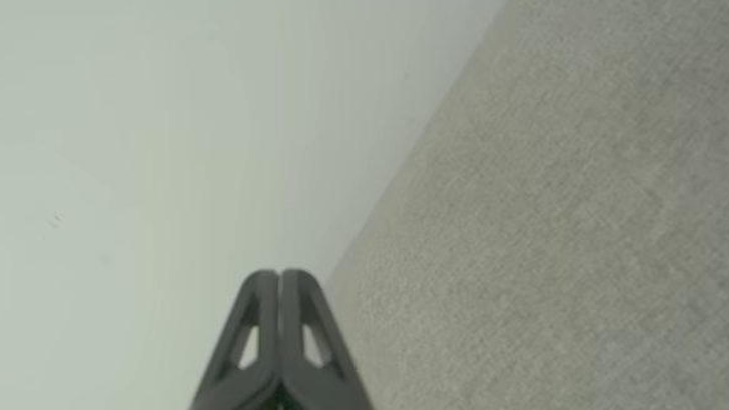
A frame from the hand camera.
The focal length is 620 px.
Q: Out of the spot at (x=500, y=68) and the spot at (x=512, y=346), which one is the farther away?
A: spot at (x=500, y=68)
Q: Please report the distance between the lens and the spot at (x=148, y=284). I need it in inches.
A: 28.2
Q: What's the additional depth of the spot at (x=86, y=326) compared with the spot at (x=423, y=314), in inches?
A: 16.4
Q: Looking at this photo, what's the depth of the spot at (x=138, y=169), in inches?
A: 25.3
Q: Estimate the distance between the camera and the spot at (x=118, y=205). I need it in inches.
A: 26.0
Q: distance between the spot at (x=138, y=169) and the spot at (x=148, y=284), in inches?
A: 6.1
